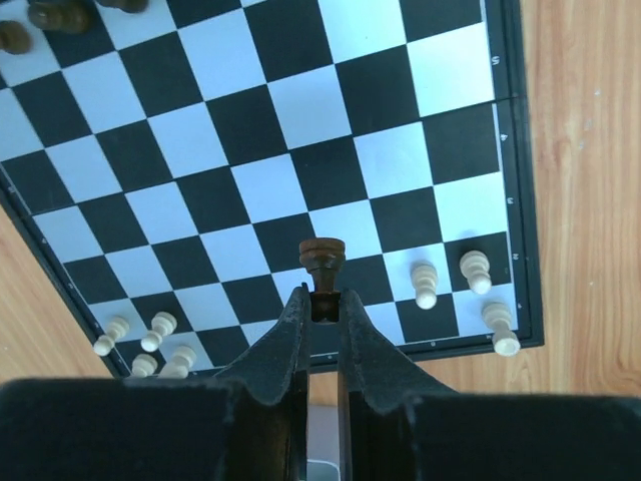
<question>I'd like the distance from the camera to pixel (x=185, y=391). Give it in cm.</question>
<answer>It's roughly 3.4cm from the lens.</answer>
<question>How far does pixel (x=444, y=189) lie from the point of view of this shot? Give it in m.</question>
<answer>Its depth is about 0.233m.</answer>
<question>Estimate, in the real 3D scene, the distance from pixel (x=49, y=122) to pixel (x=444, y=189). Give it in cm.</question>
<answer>Somewhere around 22.5cm.</answer>
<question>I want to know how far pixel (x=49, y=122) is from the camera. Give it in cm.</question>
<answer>Looks like 24.9cm.</answer>
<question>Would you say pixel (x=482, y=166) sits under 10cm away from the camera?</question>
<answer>No.</answer>
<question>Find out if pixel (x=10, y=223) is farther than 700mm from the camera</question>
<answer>No.</answer>
